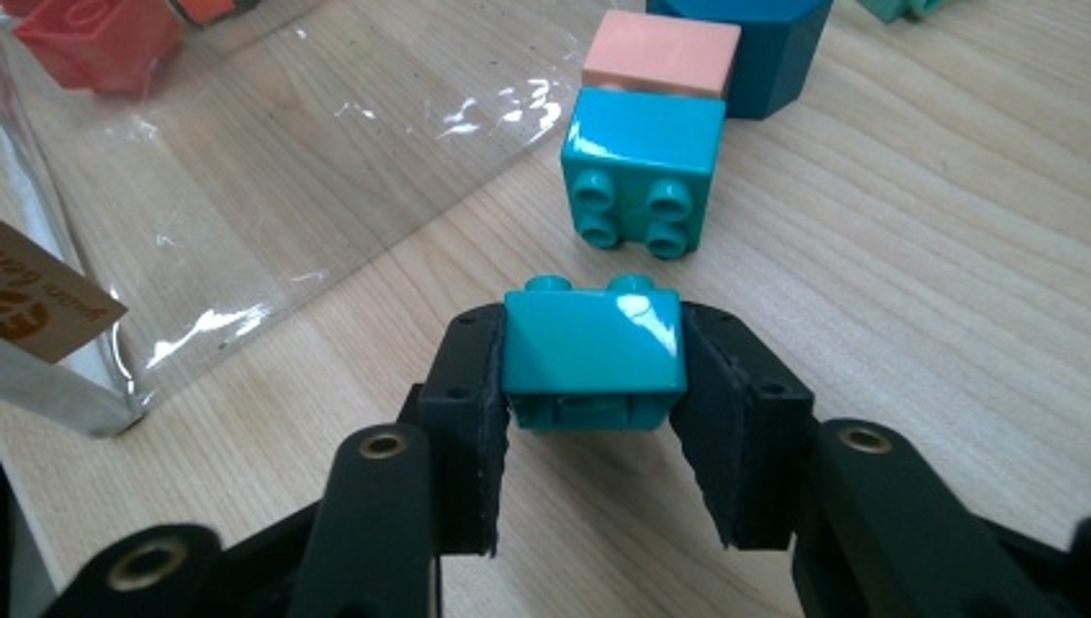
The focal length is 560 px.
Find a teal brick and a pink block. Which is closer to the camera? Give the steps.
Teal brick: at (593, 341), depth ≈ 8.6 cm
Pink block: at (662, 52), depth ≈ 12.3 cm
Depths: 8.6 < 12.3
Closer to the camera: teal brick
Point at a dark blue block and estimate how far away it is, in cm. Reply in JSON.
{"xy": [773, 60], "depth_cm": 13.2}
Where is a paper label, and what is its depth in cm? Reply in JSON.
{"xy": [39, 310], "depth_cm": 11.5}
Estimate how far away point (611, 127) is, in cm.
11.7
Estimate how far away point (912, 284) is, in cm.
12.7
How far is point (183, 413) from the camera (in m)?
0.142
